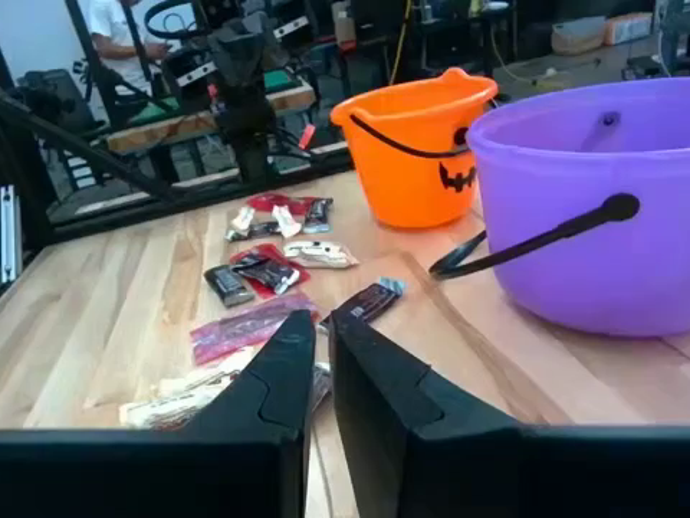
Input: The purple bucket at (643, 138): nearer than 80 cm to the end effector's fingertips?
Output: yes
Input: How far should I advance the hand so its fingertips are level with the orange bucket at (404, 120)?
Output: 13.7 in from the fingertips.
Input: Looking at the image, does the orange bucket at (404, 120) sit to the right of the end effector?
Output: yes
